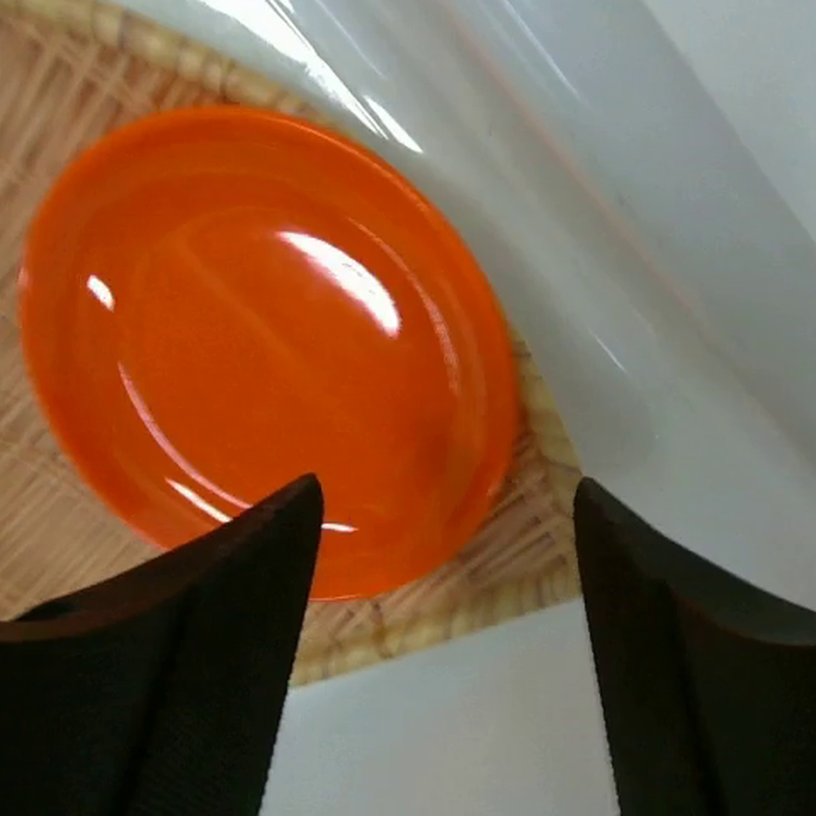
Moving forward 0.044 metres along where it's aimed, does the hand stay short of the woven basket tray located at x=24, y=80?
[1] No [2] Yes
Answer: 2
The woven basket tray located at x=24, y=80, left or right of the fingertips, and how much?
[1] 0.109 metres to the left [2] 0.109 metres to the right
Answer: 1
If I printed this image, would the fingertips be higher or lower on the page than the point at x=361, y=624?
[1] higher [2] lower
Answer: 1
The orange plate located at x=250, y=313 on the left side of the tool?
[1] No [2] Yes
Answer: 2
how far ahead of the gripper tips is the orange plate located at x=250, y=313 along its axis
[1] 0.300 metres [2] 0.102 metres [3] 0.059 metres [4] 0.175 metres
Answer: 3
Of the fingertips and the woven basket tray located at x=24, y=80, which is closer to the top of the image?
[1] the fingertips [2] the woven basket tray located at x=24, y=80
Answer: 2
